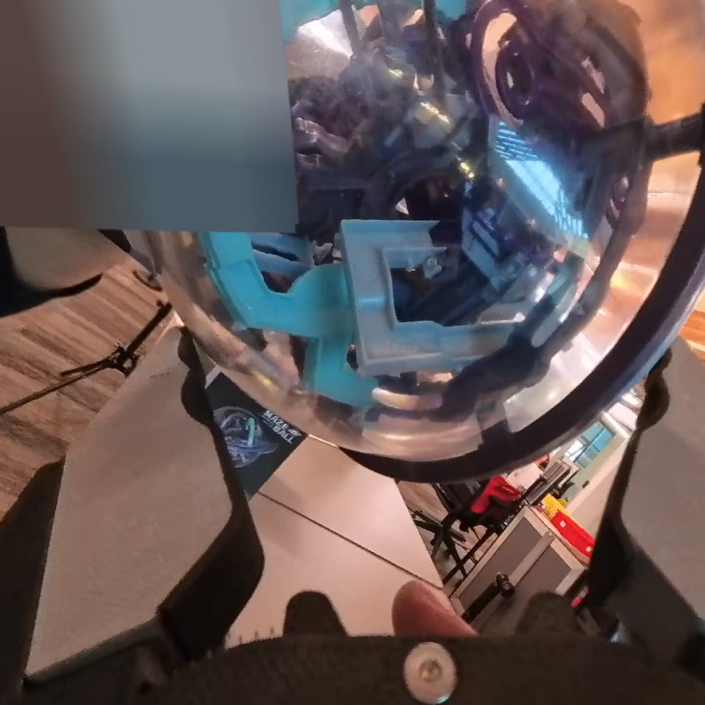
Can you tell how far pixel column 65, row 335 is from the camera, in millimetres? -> 2534
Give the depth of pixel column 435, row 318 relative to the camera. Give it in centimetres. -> 8.9
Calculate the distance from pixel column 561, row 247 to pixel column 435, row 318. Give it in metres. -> 0.028
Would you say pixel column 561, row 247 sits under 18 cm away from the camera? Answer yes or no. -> yes
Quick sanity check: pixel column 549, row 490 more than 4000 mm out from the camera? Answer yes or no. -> no
